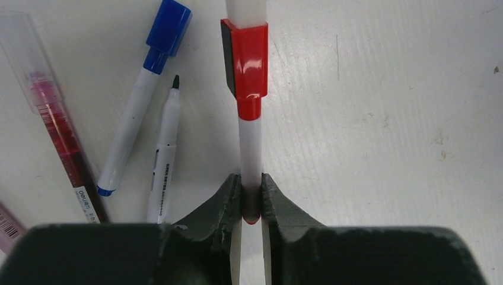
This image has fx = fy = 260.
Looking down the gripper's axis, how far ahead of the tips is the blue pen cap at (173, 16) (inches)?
Still 1.3 inches.
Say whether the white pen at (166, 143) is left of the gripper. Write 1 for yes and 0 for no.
1
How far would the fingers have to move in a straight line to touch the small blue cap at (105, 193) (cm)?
About 7.9 centimetres.
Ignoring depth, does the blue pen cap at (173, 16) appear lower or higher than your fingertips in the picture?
The blue pen cap at (173, 16) is higher in the picture.
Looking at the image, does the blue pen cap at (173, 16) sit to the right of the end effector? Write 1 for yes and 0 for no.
0
